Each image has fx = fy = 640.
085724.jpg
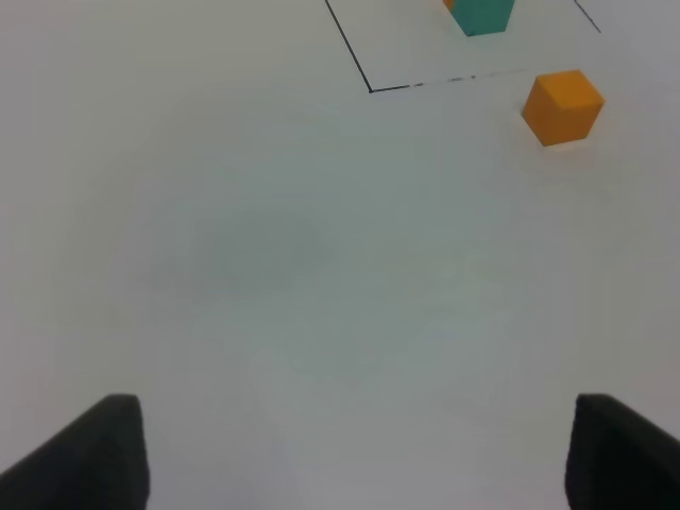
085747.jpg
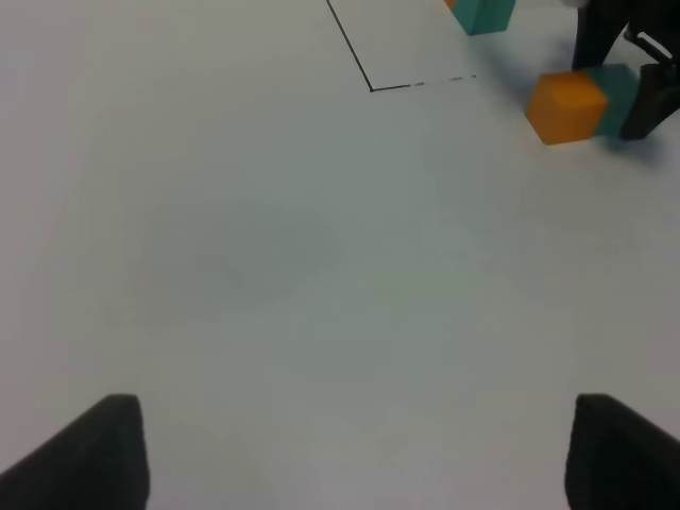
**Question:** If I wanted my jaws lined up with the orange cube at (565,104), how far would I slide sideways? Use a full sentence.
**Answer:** Compared with the fingertips, the orange cube at (565,104) sits off to the side by 15.9 cm to the right.

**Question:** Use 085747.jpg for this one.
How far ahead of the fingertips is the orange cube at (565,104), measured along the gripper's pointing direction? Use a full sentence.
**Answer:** Counting only the direction the gripper points, the orange cube at (565,104) is ahead of the jaw tips by 37.7 cm.

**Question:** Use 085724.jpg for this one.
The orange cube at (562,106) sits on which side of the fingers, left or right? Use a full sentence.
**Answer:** The orange cube at (562,106) is positioned to the gripper's right.

